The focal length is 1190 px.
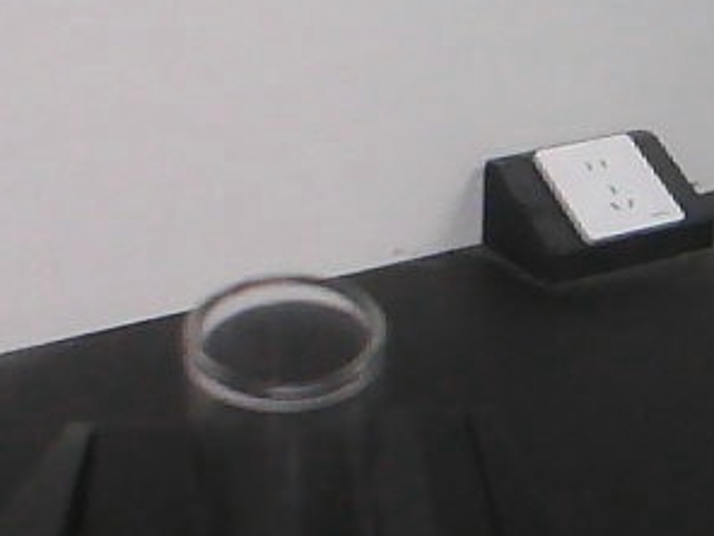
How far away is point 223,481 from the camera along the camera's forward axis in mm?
98

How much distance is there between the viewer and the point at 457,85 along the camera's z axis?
85.5 cm

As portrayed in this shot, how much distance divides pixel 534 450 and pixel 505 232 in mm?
250

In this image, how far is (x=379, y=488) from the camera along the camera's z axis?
0.334 feet

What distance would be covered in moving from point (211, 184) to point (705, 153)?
1.407 ft

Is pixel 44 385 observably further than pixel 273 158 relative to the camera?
No

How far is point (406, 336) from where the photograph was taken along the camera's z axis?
30.89 inches

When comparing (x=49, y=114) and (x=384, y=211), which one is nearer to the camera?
(x=49, y=114)

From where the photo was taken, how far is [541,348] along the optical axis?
0.77 metres

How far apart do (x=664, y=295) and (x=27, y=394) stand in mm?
428

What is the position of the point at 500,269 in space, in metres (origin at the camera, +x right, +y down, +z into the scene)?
(0.104, 0.001, 0.873)

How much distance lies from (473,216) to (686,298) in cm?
16.6

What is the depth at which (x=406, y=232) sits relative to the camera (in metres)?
0.88

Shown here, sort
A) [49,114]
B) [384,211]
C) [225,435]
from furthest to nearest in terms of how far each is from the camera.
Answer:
[384,211], [49,114], [225,435]

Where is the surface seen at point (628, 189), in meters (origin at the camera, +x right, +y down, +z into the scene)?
(0.198, -0.058, 0.888)

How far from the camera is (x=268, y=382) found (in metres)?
0.10

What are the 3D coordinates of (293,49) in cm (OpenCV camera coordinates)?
(-4.2, -14.5, 78.5)

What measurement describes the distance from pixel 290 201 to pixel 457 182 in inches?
5.33

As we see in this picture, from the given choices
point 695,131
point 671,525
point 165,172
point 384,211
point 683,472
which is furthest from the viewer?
point 695,131

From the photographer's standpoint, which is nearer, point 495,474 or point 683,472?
point 495,474

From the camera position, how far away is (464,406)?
719mm

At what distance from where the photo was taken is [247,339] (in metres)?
0.10

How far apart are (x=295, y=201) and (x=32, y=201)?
18.5 cm
